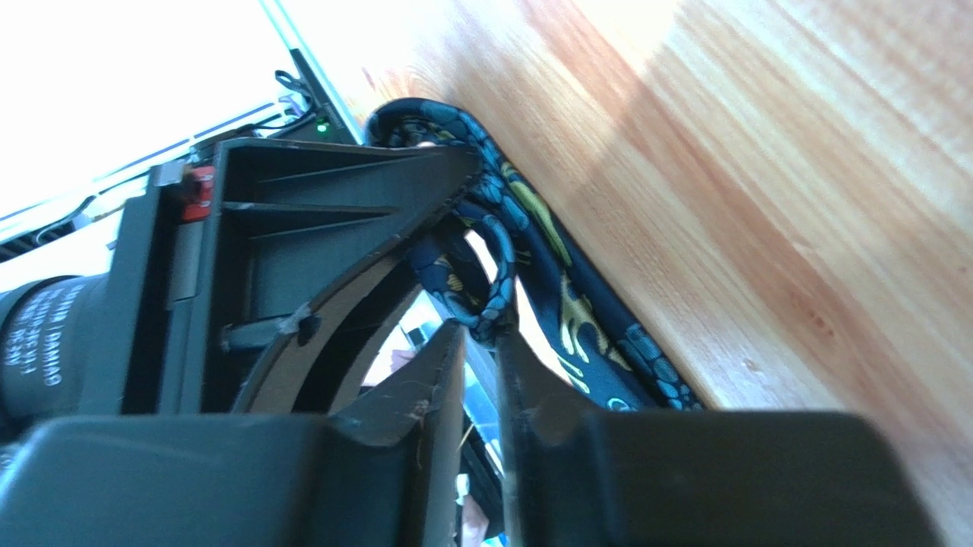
gripper tip distance to the fabric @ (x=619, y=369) - 1.7 inches.
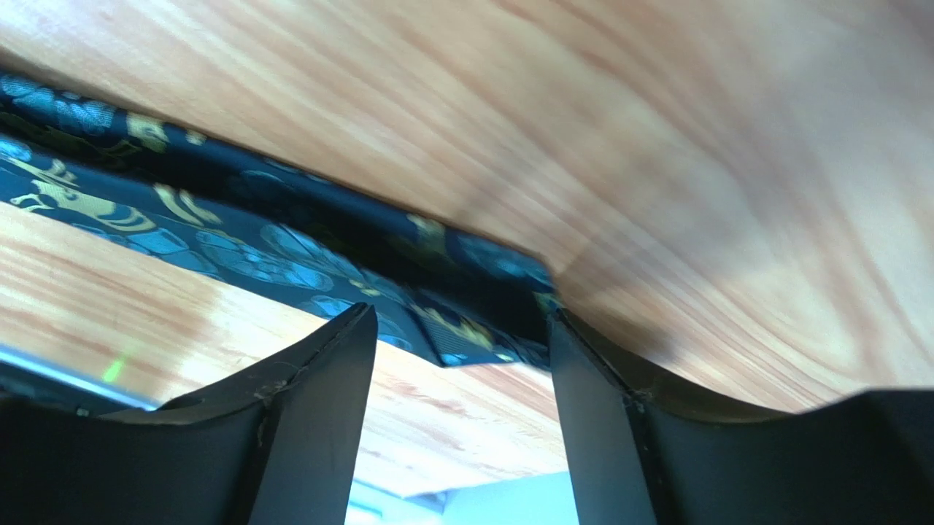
gripper tip distance to the fabric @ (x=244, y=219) - 2.9 inches.
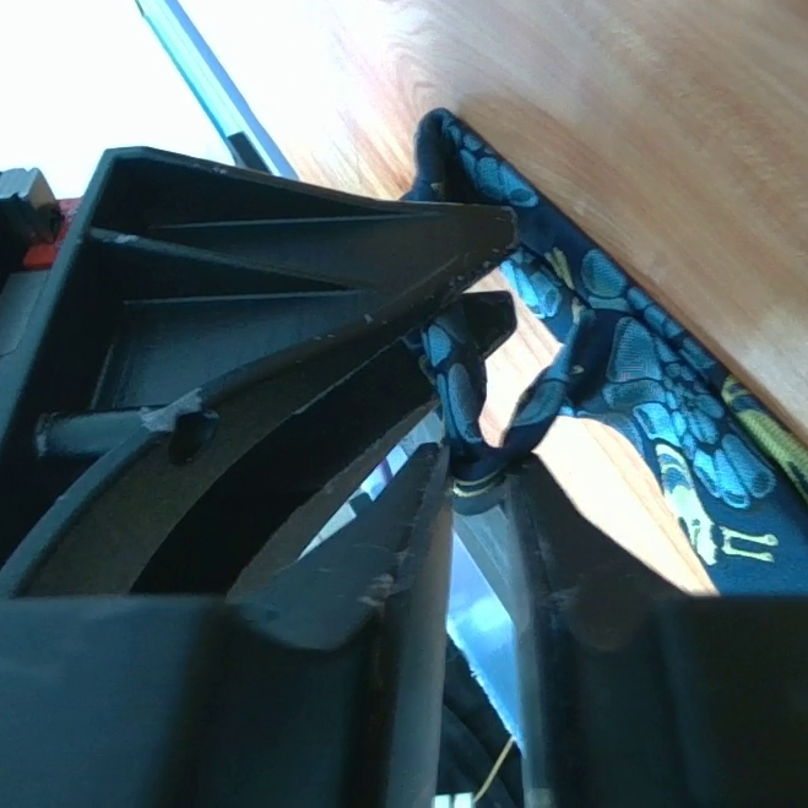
gripper tip distance to the fabric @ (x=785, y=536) - 2.2 inches.
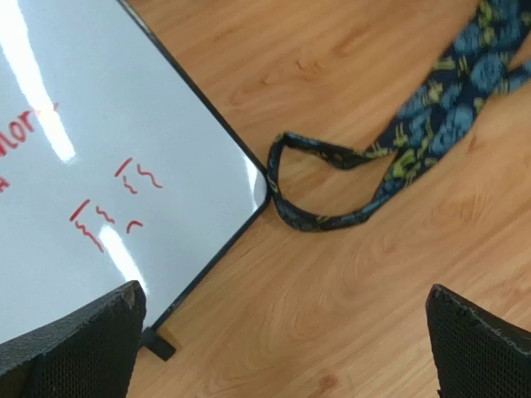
gripper tip distance to the black teal-and-yellow paisley fabric necktie - 16.2 inches.
